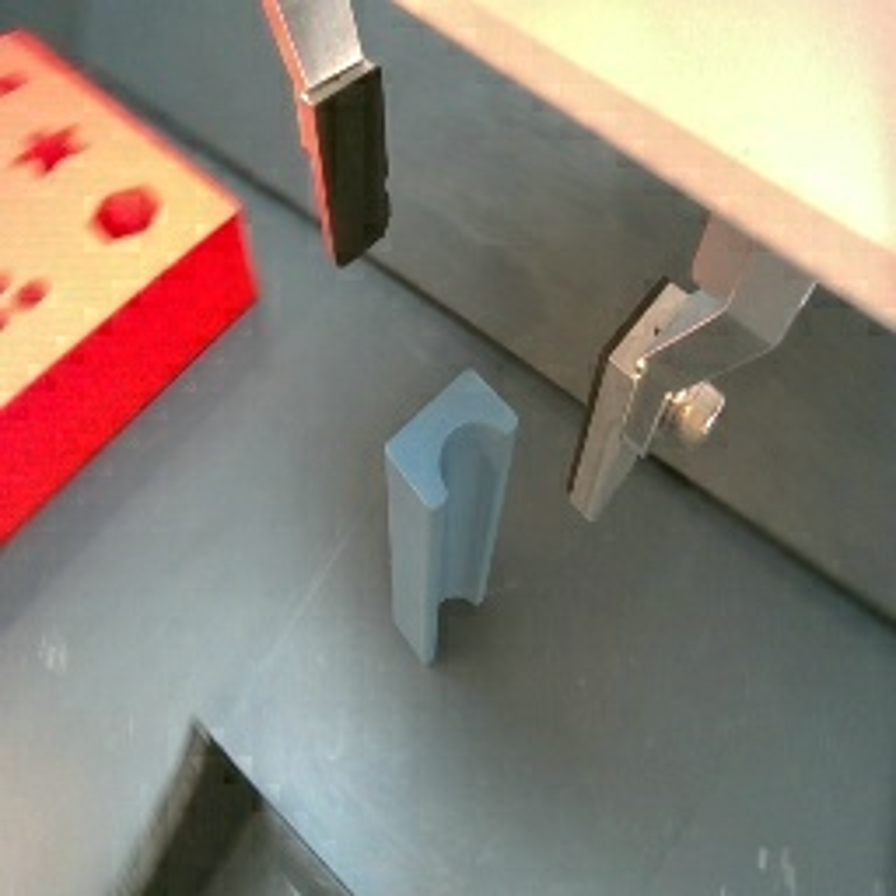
Give me a length estimate for the block located at (467, 418). Use cm. Use a full sentence. The estimate for the length of the block located at (467, 418) is 10.3 cm.
